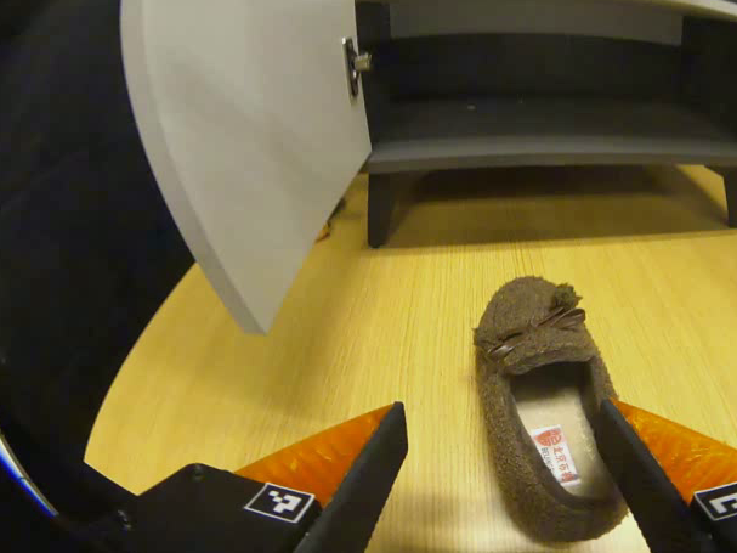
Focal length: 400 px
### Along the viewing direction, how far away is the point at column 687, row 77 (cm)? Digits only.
34.3

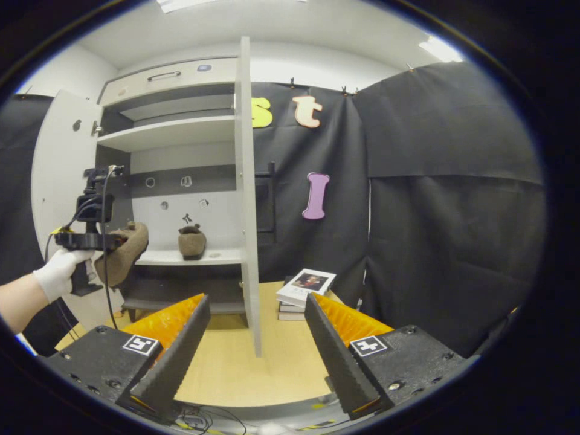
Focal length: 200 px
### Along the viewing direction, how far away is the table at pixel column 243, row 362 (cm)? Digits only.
40.1

